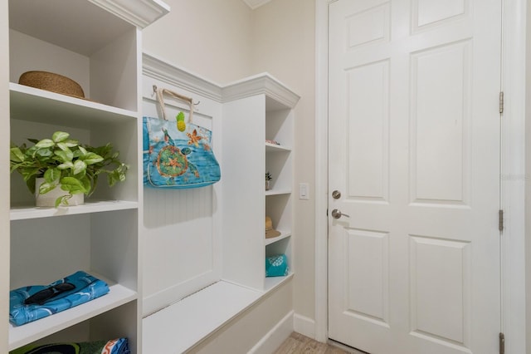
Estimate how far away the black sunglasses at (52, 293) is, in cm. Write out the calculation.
Endpoints: (25, 304), (72, 283)
Physical span ≈ 16.6 cm
Apparent span = √((72 - 25)² + (304 - 283)²) = 51 px
Focal length ≈ 240 px
Distance = focal length × physical span / apparent span = 240 × 16.6 / 51 = 78.1 cm
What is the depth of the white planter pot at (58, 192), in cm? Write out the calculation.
Endpoints: (35, 195), (84, 195)
Physical span ≈ 15.1 cm
Apparent span = 84 - 35 = 49 px
Distance = focal length × physical span / apparent span = 240 × 15.1 / 49 = 74.0 cm
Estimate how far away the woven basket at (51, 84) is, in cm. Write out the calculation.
Endpoints: (19, 76), (84, 91)
Physical span ≈ 21.5 cm
Apparent span = √((84 - 19)² + (91 - 76)²) = 67 px
Distance = focal length × physical span / apparent span = 240 × 21.5 / 67 = 77.0 cm
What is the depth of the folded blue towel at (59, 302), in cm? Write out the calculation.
Endpoints: (9, 317), (108, 284)
Physical span ≈ 34.1 cm
Apparent span = √((108 - 9)² + (317 - 284)²) = 104 px
Distance = focal length × physical span / apparent span = 240 × 34.1 / 104 = 78.7 cm
